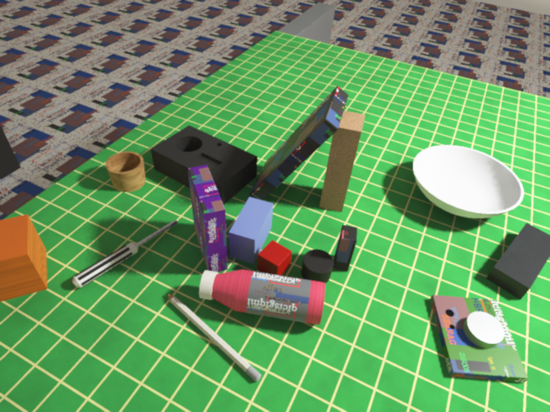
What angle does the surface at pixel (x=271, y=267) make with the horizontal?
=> 89°
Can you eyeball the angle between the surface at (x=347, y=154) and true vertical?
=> 0°
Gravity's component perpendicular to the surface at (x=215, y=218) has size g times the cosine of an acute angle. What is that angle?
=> 90°
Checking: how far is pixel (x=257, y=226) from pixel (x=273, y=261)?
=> 4.5 cm
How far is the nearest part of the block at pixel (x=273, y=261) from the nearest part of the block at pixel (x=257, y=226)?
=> 0.8 cm
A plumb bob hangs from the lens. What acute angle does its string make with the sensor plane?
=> 44°
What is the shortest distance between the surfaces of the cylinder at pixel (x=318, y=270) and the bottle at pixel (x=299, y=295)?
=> 1.5 cm
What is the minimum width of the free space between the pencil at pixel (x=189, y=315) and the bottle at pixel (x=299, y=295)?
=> 1.7 cm
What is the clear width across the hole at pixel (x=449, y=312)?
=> 0.9 cm
